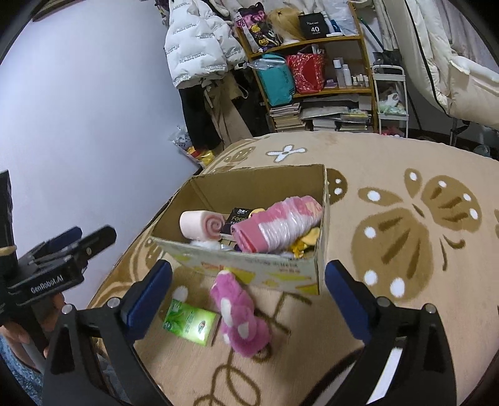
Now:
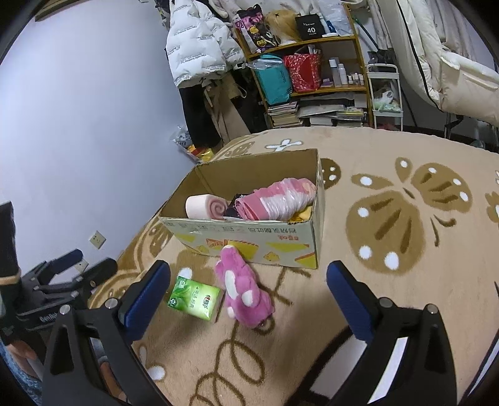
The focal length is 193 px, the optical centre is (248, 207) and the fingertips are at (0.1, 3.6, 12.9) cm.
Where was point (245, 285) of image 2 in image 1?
[242, 315]
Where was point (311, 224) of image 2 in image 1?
[314, 261]
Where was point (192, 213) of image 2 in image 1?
[187, 230]
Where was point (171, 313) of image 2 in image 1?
[167, 335]
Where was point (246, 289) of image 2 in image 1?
[242, 320]
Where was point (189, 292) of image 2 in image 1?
[184, 316]
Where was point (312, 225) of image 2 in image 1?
[316, 261]
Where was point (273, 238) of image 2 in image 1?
[272, 270]
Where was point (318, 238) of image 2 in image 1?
[321, 268]
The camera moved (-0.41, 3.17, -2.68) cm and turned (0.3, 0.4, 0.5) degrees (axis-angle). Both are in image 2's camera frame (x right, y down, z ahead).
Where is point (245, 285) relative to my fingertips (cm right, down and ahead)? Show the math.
In image 1: (242, 315)
Lens distortion: too large to triangulate
Estimated depth ≈ 22.1 cm
Right of the camera ≈ -0.3 cm
Down from the camera ≈ 9.5 cm
From the fingertips = (right, down, depth) − fingertips = (-0.3, 9.5, 22.1) − (0.1, 3.6, 12.9) = (-0.4, 5.9, 9.2) cm
Between the fingers? no
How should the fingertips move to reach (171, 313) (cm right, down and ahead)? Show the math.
In image 1: (167, 335)
Lens distortion: too large to triangulate
Estimated depth ≈ 27.6 cm
Right of the camera ≈ -13.2 cm
Down from the camera ≈ 18.3 cm
From the fingertips = (right, down, depth) − fingertips = (-13.2, 18.3, 27.6) − (0.1, 3.6, 12.9) = (-13.3, 14.7, 14.7) cm
Between the fingers? no
